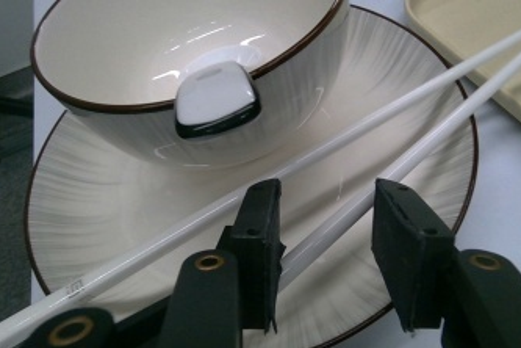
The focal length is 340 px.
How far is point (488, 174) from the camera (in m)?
0.145
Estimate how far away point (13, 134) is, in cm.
113.4
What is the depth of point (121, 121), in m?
0.097
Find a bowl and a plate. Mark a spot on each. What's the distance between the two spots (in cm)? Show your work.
Bowl: pixel (118, 50), depth ≈ 14.5 cm
Plate: pixel (107, 199), depth ≈ 15.8 cm
Gap across the image ≈ 6.5 cm
Depth gap = 15.8 − 14.5 = 1.3 cm
Distance = √(gap across the image² + depth gap²) = √(6.5² + 1.3²) = 6.6 cm
